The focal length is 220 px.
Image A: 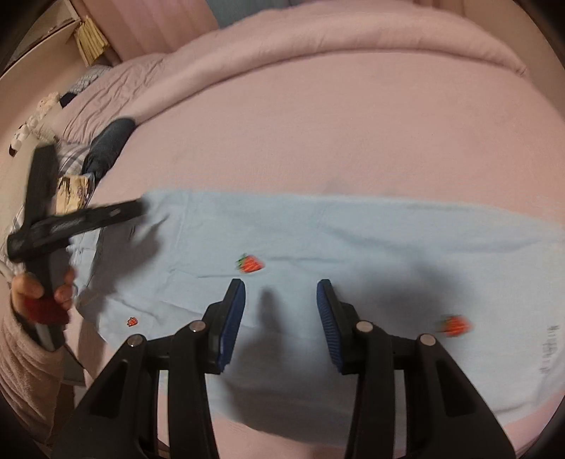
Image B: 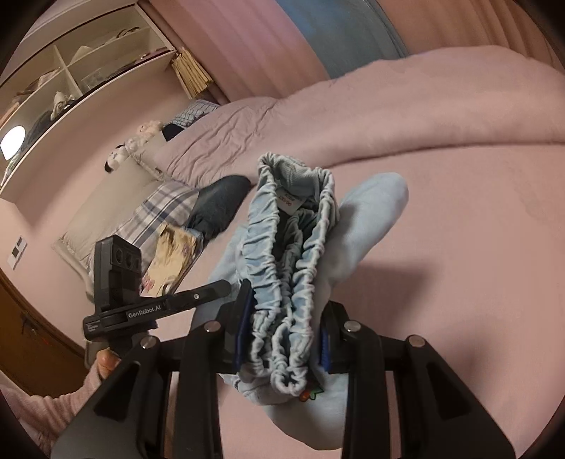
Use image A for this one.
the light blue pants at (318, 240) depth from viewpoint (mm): 144
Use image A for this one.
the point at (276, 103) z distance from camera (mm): 282
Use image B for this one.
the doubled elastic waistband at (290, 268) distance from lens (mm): 104
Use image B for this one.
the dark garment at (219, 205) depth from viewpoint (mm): 617
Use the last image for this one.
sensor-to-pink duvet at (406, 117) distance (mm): 333
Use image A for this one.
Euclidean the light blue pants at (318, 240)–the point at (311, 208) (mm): 28
